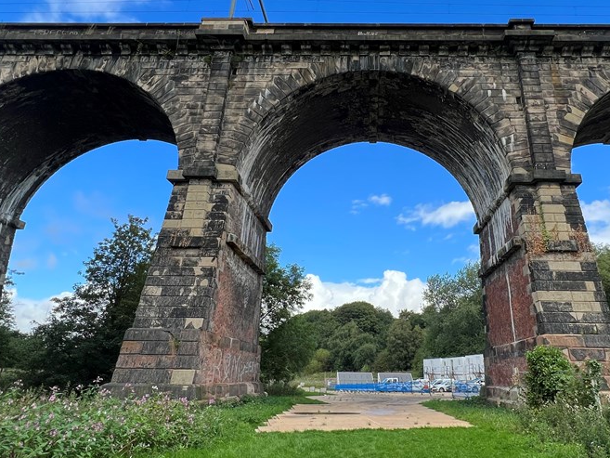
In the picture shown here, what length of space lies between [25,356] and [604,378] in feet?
74.7

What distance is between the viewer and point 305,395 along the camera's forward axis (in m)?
25.2

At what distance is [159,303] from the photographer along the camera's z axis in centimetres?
1201

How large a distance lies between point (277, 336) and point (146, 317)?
15805 mm

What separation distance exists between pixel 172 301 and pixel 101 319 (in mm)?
10527

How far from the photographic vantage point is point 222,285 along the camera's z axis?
12.7 metres

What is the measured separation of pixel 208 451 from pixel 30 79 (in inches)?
525

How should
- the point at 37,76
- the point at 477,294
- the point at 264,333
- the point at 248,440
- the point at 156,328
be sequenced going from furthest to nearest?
the point at 477,294 > the point at 264,333 > the point at 37,76 > the point at 156,328 > the point at 248,440

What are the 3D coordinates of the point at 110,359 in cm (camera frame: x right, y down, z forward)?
(-760, 514, 2002)

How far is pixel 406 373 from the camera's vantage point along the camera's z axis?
5962cm

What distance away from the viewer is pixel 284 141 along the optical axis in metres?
15.7

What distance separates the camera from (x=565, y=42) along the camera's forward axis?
41.8 feet

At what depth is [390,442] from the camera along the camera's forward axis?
25.9ft

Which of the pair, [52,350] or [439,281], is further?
[439,281]

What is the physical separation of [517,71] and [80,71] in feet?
44.6

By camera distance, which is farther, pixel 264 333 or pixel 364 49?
pixel 264 333

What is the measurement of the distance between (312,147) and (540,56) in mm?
8612

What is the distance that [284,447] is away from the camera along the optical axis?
761 centimetres

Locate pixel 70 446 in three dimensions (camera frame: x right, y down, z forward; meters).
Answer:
(-2.68, 2.50, 5.97)

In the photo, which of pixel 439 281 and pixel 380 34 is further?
pixel 439 281

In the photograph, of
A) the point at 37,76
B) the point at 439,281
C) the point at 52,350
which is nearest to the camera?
the point at 37,76

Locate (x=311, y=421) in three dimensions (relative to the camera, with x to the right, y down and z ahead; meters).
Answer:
(0.24, 4.45, 11.12)

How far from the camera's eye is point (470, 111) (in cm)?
1305
